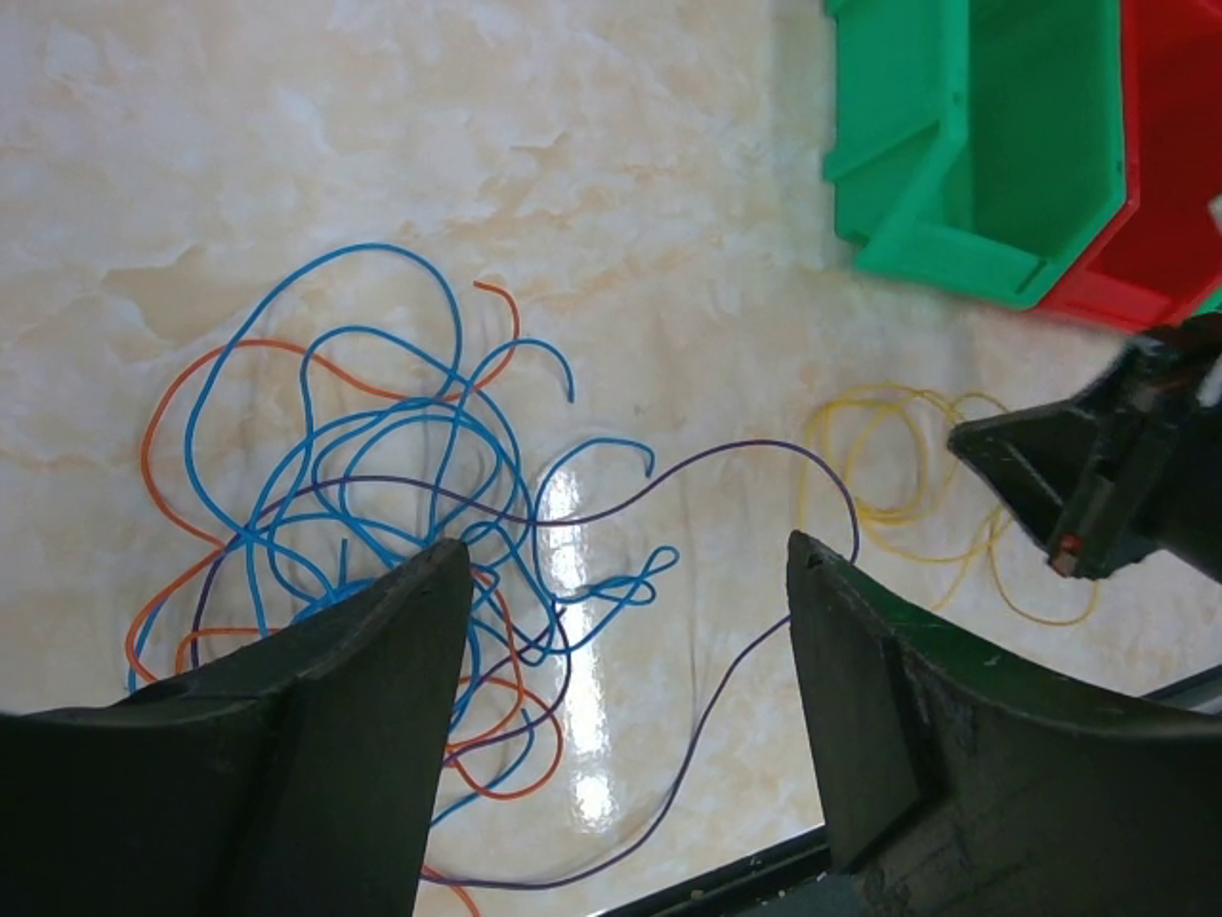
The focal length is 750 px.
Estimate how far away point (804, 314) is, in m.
0.358
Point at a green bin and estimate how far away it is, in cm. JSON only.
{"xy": [974, 167], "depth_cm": 41.8}
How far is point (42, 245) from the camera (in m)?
0.225
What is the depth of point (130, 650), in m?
0.227
